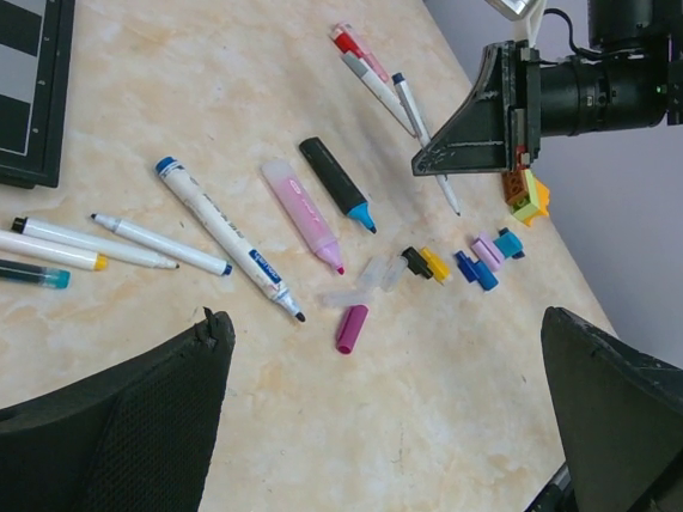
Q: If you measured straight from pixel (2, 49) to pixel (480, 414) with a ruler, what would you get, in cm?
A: 41.6 cm
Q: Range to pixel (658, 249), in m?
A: 0.701 m
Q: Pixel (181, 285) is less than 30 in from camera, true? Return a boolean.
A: true
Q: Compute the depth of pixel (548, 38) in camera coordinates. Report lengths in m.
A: 0.769 m
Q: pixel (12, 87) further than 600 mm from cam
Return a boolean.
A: false
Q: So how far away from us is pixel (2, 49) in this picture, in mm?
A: 301 mm
